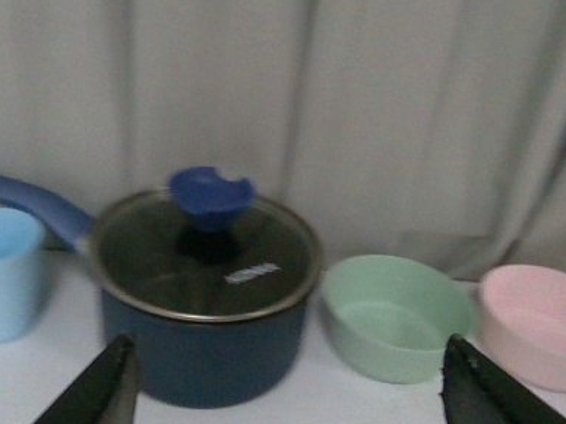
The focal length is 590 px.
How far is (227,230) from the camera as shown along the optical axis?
421mm

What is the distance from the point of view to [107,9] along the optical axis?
1.313ft

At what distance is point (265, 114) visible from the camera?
45.1 centimetres

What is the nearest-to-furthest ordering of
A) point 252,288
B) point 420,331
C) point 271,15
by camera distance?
point 252,288 < point 271,15 < point 420,331

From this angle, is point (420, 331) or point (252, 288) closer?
point (252, 288)

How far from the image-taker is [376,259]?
51.5 cm

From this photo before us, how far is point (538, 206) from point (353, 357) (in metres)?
0.218

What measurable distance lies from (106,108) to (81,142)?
37mm

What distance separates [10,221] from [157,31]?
7.20 inches

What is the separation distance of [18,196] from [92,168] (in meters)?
0.063

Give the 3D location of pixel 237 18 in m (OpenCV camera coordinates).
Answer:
(-0.032, -0.135, 0.405)

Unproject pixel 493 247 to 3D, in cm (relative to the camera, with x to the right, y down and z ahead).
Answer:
(18.7, 3.2, 54.0)

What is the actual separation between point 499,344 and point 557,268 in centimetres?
13.7

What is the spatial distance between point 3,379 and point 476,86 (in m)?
0.410

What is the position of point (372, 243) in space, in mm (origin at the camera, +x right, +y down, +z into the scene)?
(78, 28, 531)

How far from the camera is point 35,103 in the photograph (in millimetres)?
430

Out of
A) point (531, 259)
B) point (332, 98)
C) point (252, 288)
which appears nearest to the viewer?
point (252, 288)

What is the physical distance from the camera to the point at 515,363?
0.467 meters

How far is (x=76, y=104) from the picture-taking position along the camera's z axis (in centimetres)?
43.5

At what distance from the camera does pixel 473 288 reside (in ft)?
1.822

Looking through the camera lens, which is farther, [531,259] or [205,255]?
[531,259]

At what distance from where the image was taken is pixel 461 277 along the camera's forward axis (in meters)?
0.563

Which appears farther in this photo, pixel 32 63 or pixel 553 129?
pixel 553 129
